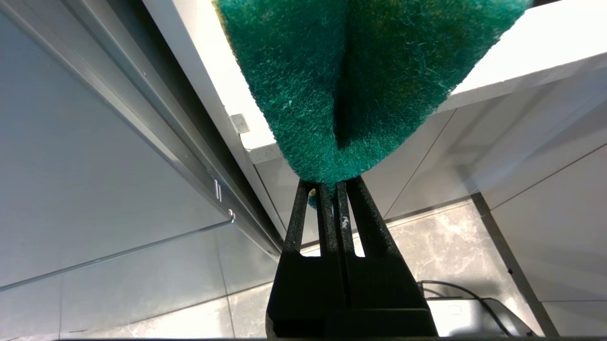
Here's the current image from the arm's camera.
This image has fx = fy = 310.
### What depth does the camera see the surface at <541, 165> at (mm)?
775 mm

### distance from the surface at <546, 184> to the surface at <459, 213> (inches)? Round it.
15 in

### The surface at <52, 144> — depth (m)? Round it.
0.20 m

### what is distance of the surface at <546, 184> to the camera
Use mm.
782 mm

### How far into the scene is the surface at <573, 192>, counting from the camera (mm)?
718 mm

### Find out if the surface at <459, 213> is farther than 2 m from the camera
No

